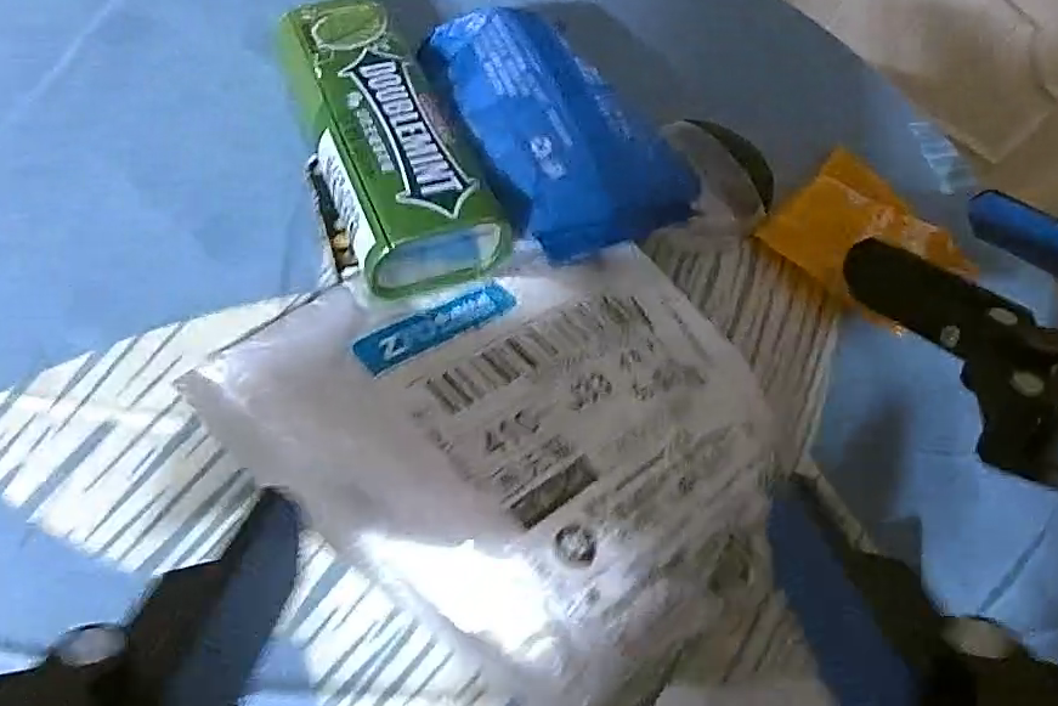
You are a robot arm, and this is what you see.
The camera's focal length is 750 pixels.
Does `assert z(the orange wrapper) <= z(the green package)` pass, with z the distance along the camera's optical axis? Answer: No
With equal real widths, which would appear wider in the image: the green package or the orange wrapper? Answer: The green package
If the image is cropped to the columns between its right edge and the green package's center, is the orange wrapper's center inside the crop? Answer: Yes
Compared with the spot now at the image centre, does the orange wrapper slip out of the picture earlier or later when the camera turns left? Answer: Earlier
